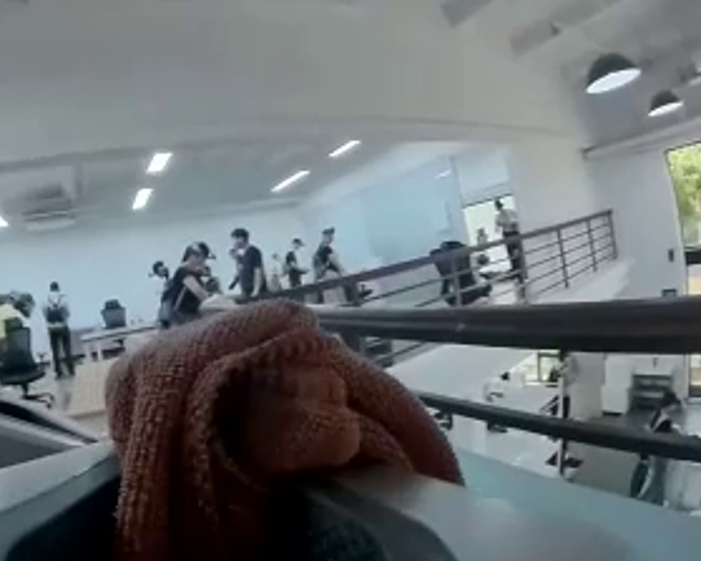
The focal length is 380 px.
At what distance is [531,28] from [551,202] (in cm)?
243.3

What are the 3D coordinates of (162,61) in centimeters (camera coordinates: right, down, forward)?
(-125.2, -160.2, 222.3)

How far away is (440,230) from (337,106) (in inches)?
128.58

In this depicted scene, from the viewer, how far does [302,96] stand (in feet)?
9.724

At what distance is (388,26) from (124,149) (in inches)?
119.75

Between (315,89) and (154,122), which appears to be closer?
(154,122)

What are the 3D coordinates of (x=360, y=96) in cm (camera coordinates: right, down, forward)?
(16.6, -165.4, 334.5)

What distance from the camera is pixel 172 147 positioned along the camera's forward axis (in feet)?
7.613

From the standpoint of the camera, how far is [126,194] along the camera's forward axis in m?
4.751

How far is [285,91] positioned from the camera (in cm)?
285.9

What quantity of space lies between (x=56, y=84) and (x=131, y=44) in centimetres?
64.4

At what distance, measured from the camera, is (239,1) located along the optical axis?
2.620 metres

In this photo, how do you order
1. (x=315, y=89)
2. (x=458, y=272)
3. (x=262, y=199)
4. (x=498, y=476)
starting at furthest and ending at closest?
(x=262, y=199) → (x=458, y=272) → (x=315, y=89) → (x=498, y=476)

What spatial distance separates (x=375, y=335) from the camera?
3.698 ft

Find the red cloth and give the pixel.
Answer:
(237, 446)

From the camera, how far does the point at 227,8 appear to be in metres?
2.549

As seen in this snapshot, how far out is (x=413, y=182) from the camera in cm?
623.9

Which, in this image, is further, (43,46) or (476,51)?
(476,51)
